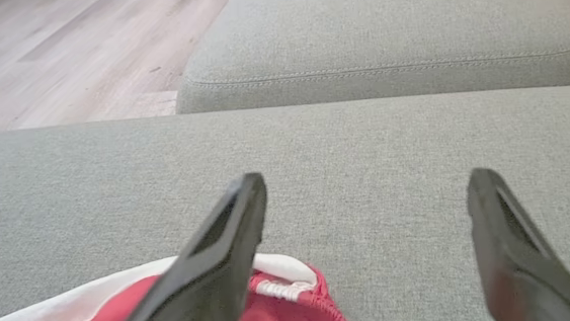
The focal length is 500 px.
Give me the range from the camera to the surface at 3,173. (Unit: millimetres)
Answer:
about 461 mm
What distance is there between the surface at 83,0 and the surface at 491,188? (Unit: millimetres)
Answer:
about 2484 mm
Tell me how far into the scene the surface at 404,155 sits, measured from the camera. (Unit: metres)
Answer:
about 0.354 m
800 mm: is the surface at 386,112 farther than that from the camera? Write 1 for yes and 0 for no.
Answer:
0
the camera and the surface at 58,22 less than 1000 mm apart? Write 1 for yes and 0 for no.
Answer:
0
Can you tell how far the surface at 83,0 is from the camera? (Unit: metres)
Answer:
about 2.298 m
